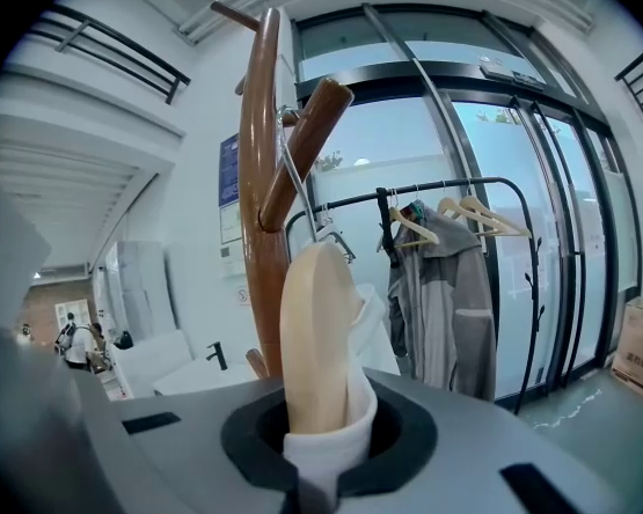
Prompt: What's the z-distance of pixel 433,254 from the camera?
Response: around 0.483 meters

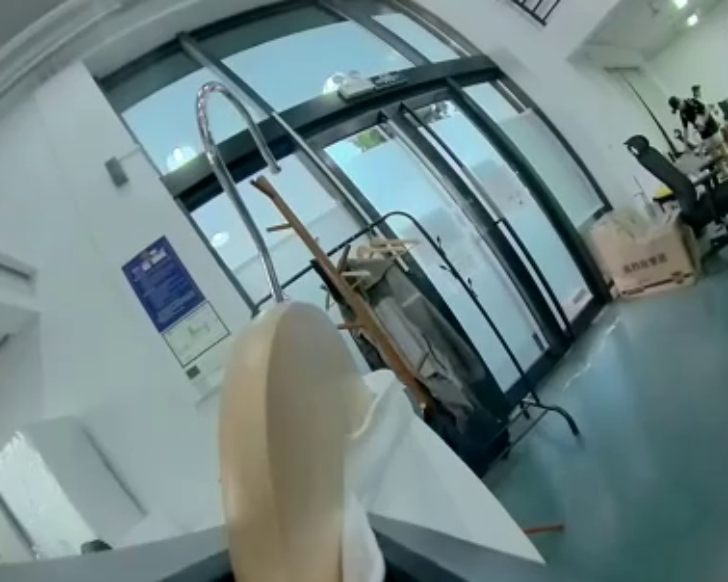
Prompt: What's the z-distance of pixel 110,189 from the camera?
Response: around 1.354 meters

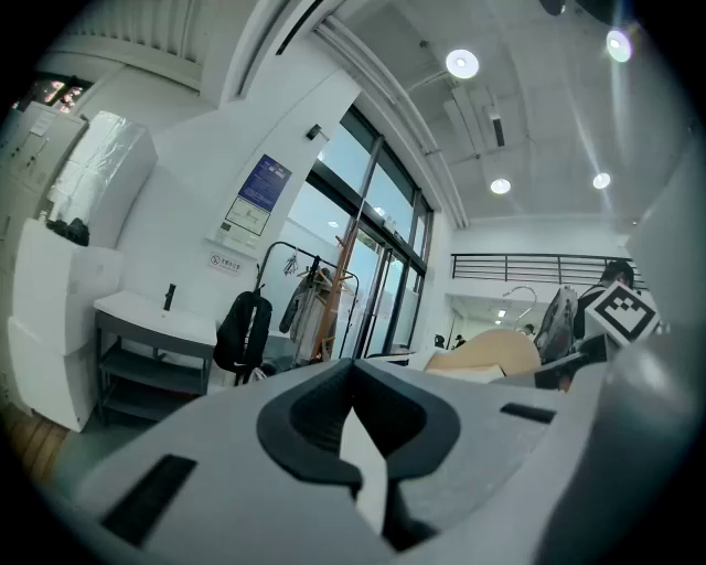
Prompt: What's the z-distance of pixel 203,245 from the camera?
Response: around 0.928 meters

